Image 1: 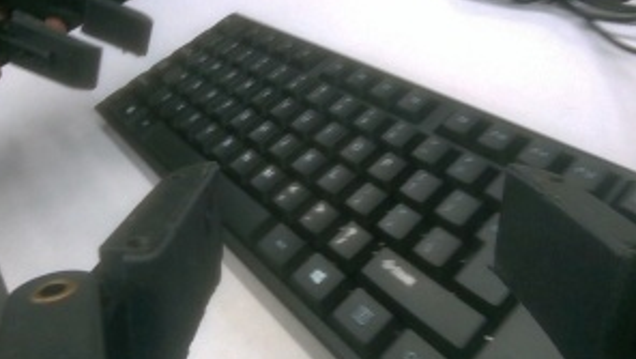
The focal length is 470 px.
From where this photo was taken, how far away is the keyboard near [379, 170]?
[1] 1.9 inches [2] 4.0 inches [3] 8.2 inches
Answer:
[3] 8.2 inches
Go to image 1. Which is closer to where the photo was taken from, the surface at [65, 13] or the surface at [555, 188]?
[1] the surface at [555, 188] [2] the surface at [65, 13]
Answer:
[1] the surface at [555, 188]
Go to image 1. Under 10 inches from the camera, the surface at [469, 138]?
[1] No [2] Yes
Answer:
[2] Yes
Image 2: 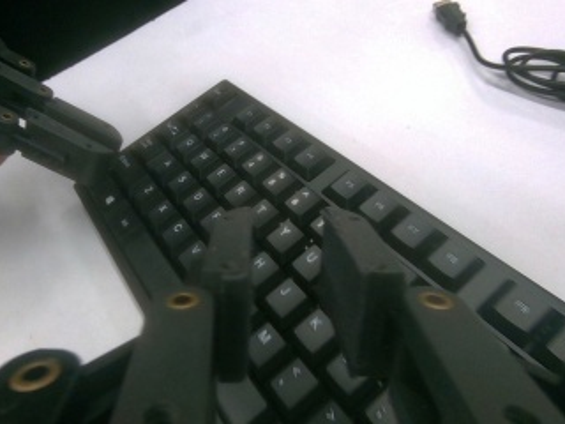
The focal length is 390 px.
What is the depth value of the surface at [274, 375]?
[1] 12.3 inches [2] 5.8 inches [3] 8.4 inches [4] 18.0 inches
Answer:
[2] 5.8 inches
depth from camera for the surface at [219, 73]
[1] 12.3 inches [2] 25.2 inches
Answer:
[1] 12.3 inches
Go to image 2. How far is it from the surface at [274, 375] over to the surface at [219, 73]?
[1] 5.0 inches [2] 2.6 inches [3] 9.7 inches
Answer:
[3] 9.7 inches
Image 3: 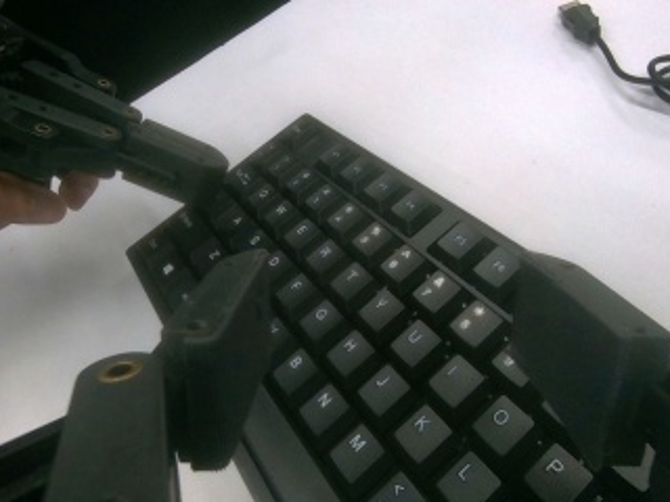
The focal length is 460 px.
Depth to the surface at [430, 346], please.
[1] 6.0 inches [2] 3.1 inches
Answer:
[1] 6.0 inches
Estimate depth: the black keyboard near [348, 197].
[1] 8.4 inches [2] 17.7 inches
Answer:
[1] 8.4 inches
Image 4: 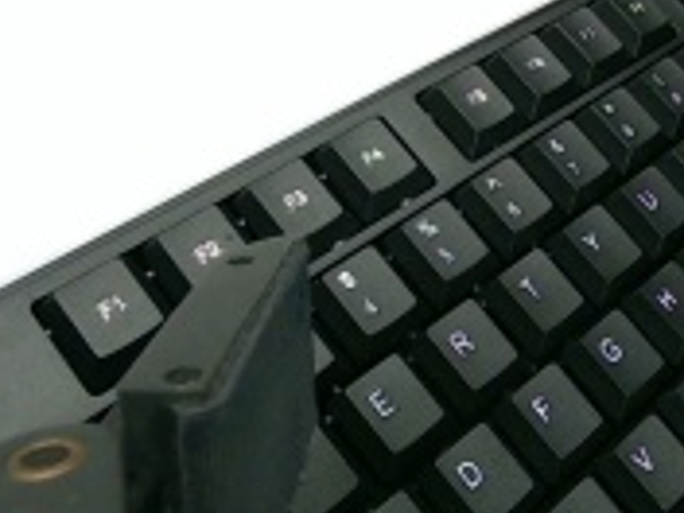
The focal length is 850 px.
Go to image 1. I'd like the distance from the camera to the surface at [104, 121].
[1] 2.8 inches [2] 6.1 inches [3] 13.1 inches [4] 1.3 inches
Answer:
[3] 13.1 inches
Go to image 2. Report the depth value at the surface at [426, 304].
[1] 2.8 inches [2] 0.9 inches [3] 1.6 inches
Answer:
[1] 2.8 inches
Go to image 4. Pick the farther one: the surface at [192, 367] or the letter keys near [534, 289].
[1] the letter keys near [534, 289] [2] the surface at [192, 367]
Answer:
[1] the letter keys near [534, 289]
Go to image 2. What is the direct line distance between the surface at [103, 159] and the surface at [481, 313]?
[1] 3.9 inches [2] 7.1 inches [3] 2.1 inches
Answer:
[2] 7.1 inches
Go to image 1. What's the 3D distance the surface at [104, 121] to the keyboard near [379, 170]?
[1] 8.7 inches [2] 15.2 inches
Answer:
[1] 8.7 inches
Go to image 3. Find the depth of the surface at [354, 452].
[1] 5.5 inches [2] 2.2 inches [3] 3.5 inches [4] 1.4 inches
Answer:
[1] 5.5 inches
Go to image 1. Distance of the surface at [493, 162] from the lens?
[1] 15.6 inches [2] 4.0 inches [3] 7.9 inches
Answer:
[3] 7.9 inches
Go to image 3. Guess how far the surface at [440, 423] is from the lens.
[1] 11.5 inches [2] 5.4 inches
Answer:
[2] 5.4 inches
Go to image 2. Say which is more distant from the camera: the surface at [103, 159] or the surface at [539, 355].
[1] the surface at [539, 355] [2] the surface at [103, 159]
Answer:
[2] the surface at [103, 159]
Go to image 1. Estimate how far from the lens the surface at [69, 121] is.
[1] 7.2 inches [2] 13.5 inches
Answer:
[2] 13.5 inches
